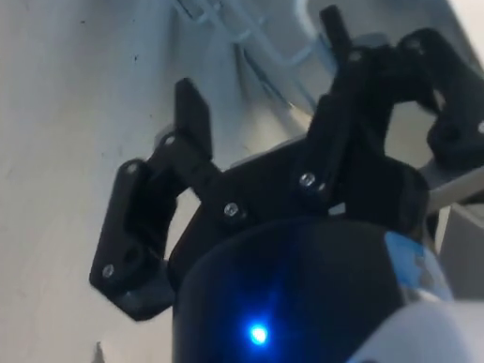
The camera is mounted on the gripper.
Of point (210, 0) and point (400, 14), point (400, 14) is higher.
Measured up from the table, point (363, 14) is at 0.283 meters.
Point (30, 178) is 0.000 meters above the table.
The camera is 0.491 meters above the table.
